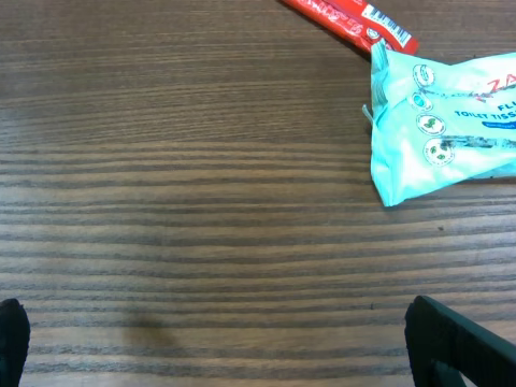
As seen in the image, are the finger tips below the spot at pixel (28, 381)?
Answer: no
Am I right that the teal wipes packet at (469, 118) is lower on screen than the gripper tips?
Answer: no
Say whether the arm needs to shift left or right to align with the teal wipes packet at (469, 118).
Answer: right
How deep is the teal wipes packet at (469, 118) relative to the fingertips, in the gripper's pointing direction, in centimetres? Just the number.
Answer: 10.2
